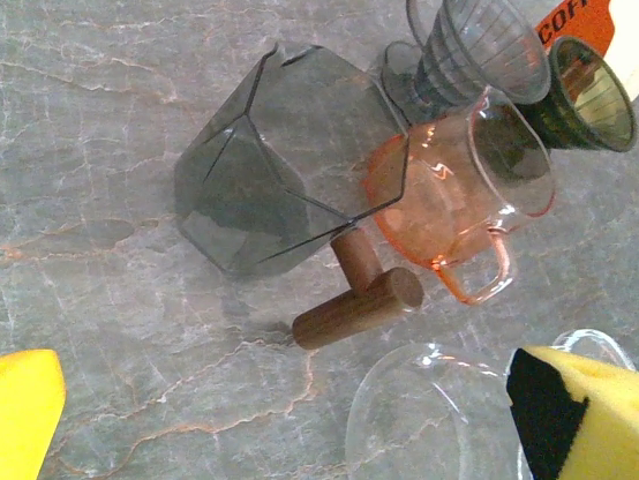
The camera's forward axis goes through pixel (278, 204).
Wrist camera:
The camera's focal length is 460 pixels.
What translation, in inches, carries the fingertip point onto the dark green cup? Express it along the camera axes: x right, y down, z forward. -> [10.9, -5.3, 12.0]
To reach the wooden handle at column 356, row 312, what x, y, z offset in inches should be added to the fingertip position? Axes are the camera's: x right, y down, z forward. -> [1.3, 0.5, 4.1]
